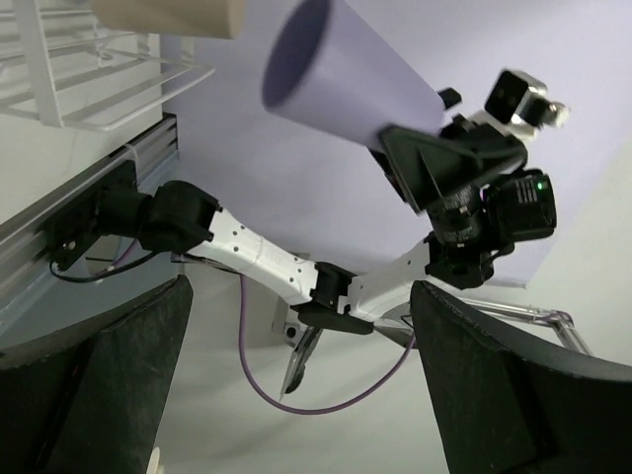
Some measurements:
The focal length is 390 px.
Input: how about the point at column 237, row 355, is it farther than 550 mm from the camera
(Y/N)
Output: Y
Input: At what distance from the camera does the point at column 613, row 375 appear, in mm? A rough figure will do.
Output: The depth is 58 mm.
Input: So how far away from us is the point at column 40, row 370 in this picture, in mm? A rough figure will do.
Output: Looks like 69 mm.
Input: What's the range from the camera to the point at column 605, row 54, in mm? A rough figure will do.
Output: Maybe 647 mm.
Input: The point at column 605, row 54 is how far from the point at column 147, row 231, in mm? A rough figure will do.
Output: Straight line: 781 mm.
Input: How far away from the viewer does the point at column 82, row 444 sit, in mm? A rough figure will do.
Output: Close to 81 mm.
